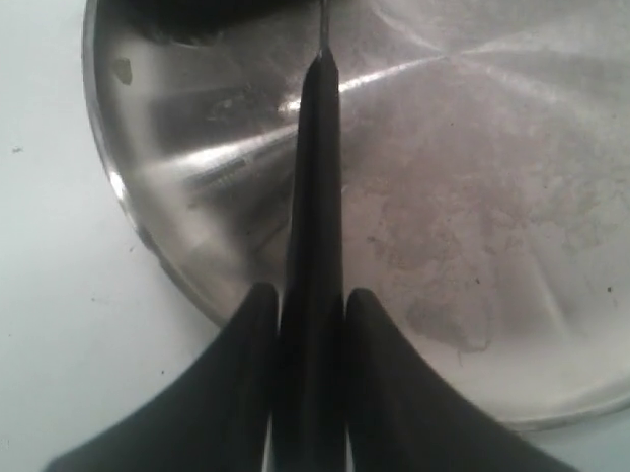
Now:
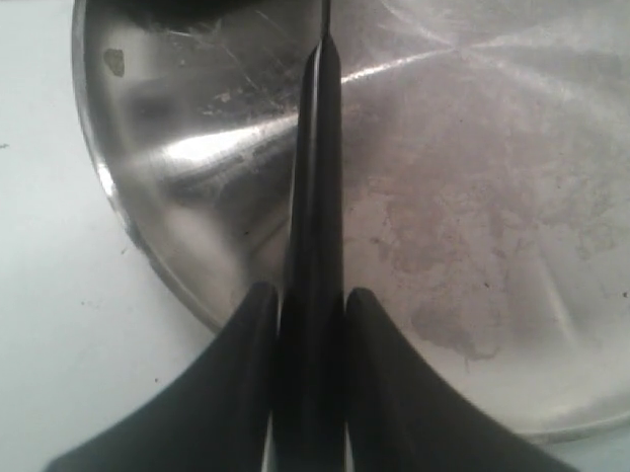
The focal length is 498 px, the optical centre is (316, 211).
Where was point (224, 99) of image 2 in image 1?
[226, 105]
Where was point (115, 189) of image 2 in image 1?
[126, 192]
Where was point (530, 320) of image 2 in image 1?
[519, 313]
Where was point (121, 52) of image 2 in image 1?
[128, 61]
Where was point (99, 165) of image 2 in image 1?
[110, 169]
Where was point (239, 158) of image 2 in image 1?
[241, 162]
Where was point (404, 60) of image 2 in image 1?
[397, 67]
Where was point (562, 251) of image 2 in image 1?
[550, 247]
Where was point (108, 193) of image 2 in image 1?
[119, 196]
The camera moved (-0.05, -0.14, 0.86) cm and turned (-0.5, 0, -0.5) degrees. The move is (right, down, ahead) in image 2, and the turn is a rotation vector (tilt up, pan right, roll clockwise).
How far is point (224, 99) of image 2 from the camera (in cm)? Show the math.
Match in image 1: (226, 105)
Lens distortion: small
With the camera's turn undone = (226, 105) rotated by (0.5, 0, 0.5) degrees = (227, 100)
Disparity in x = 227 - 224 = 3 px, too small to triangulate
Depth ≈ 18.0 cm
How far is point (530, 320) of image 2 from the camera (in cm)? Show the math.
Match in image 1: (519, 313)
Lens distortion: small
With the camera's turn undone = (519, 313) rotated by (0.5, 0, 0.5) degrees = (518, 310)
Disparity in x = 518 - 530 = -12 px
Pixels from centre = 518 - 316 = 202 px
Depth = (focal length · move right - pixels from centre · move ahead) / disparity = (498 · (-0.05) - 202 · 0.86) / (-12) = (-24.9 - 173.72) / (-12) = -198.62 / (-12) = 16.6 cm
